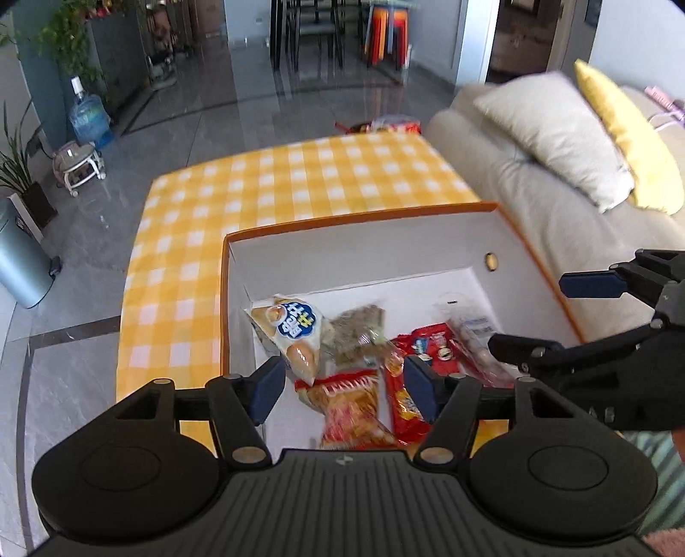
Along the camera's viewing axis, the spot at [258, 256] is 30.6 centimeters out.
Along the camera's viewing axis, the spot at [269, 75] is 216.4 centimeters out.
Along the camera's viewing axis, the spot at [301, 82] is 200.3 centimeters out.
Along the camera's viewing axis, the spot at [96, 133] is 143.5 centimeters out.
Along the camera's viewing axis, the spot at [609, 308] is 40.4 centimeters out.
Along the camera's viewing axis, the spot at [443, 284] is 38.5 centimeters out.
